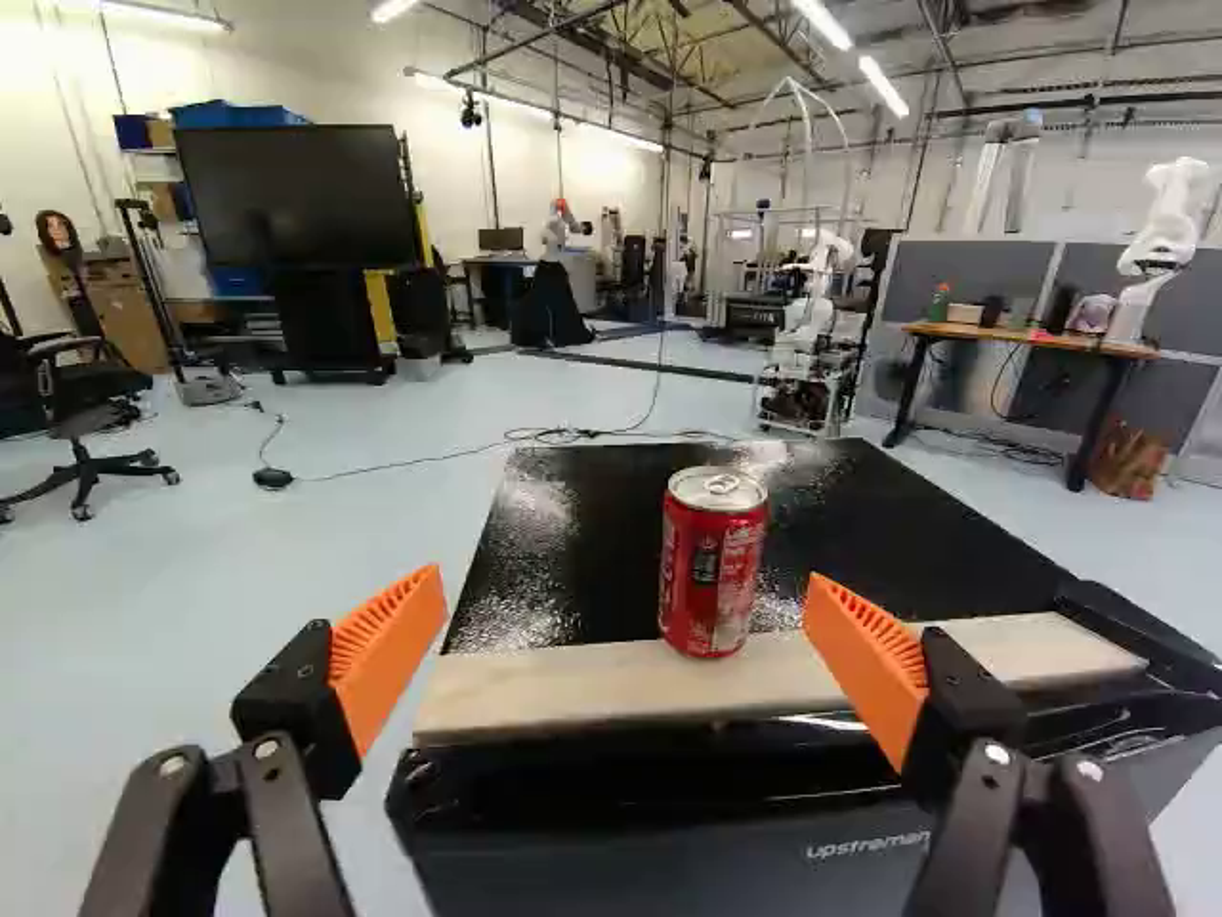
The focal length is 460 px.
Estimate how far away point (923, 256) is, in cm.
291.4
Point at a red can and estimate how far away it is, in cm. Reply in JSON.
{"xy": [716, 572], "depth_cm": 24.0}
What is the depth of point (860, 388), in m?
3.441
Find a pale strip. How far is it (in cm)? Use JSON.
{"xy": [556, 694], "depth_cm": 25.0}
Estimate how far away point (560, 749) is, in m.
0.235
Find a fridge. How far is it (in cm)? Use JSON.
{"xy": [659, 831], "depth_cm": 21.7}
